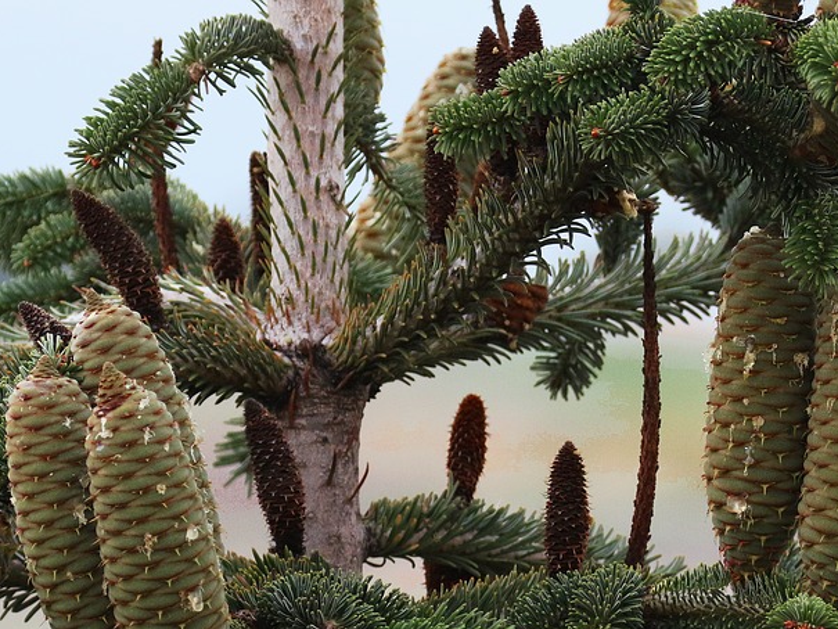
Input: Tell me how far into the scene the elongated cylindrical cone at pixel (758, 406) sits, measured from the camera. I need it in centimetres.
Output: I'd estimate 113.1 cm.
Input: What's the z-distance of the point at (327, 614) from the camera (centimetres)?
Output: Roughly 113.9 cm.
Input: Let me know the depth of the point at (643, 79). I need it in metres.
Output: Close to 1.139 m.
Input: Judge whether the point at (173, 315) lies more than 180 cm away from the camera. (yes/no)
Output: no
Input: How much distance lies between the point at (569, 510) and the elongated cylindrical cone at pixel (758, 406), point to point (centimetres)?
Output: Close to 12.2 cm.
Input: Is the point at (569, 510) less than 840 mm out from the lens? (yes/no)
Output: no
